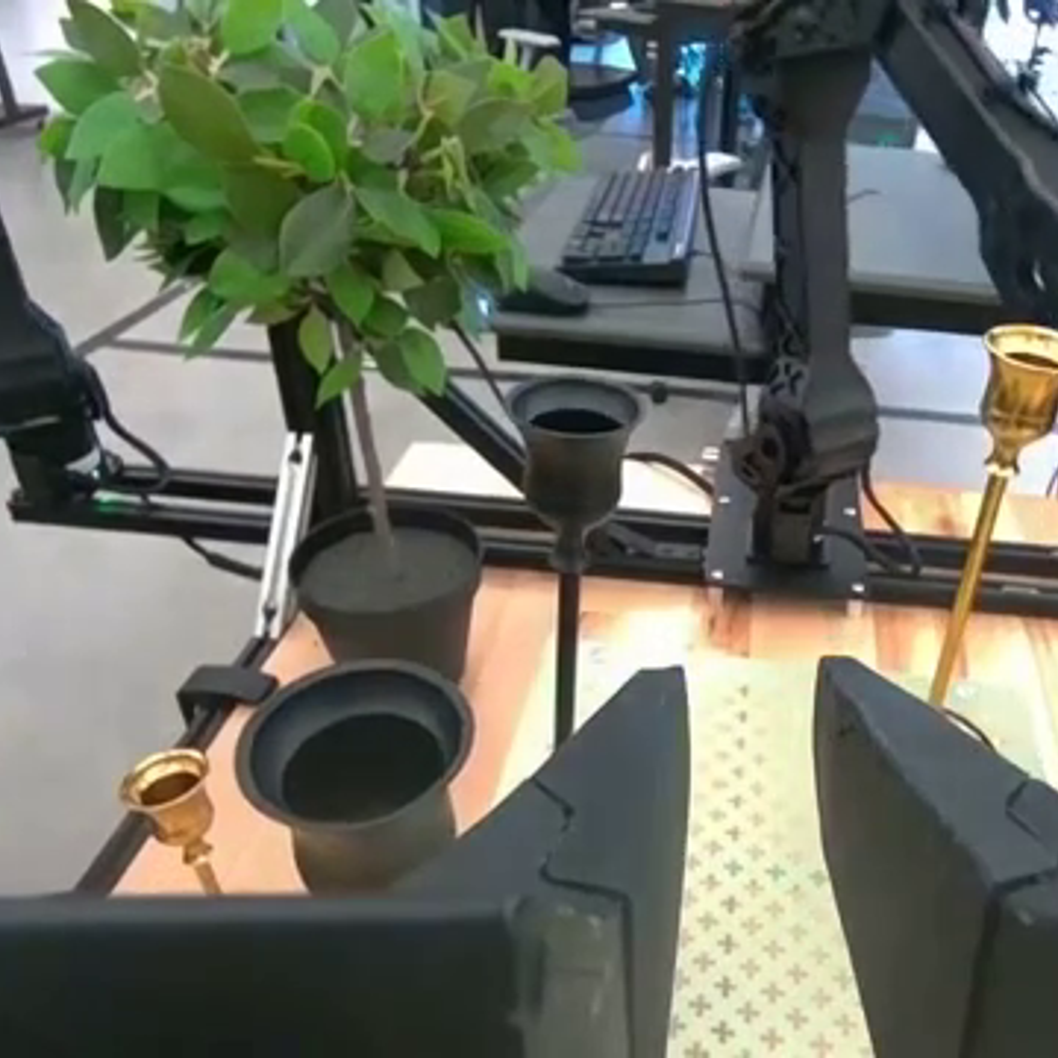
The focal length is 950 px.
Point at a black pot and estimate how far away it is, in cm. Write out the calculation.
Location: (398, 618)
Edge pixels: (289, 568), (471, 600)
Span in pixels = √((471 − 289)² + (600 − 568)²) = 185 px
True span ≈ 12.0 cm
Depth = focal length × true span ÷ span in pixels = 950 × 12.0 ÷ 185 = 61.6 cm
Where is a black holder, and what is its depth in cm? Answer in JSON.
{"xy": [574, 412], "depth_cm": 22.3}
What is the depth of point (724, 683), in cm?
66.0
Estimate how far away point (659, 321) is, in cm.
101.8
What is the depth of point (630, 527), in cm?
77.9
